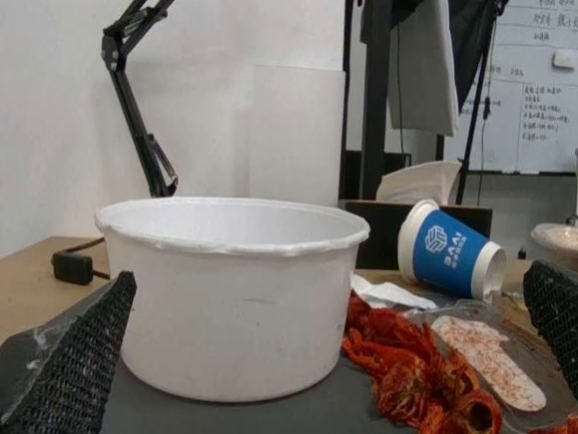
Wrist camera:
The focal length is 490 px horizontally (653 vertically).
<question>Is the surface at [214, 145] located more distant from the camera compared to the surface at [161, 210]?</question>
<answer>Yes.</answer>
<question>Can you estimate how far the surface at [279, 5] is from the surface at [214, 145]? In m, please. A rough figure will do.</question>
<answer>Looks like 0.2 m.</answer>
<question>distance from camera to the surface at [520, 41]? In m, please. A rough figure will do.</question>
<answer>About 2.5 m from the camera.</answer>
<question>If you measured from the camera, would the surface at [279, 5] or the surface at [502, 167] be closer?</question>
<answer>The surface at [279, 5] is in front.</answer>
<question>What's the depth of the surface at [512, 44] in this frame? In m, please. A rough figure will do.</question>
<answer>That's 2.5 m.</answer>
